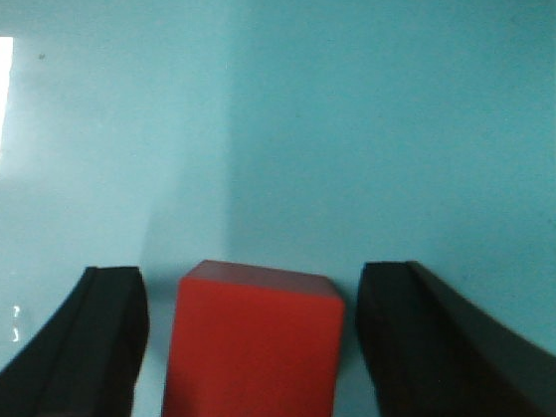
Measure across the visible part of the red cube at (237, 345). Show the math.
True size: about 3.6 cm
Opposite edges: (171, 338), (339, 358)
Apparent size = sqrt((339 - 171)^2 + (358 - 338)^2) = 169 px
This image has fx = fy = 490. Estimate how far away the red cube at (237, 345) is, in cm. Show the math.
Distance from the camera = focal length * true size / apparent size = 490 * 3.6 / 169 = 10.4 cm
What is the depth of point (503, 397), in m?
0.068
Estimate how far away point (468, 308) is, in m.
0.092
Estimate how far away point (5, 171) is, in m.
0.146
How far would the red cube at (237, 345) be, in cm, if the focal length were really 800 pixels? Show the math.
Distance from the camera = focal length * true size / apparent size = 800 * 3.6 / 169 = 17.0 cm
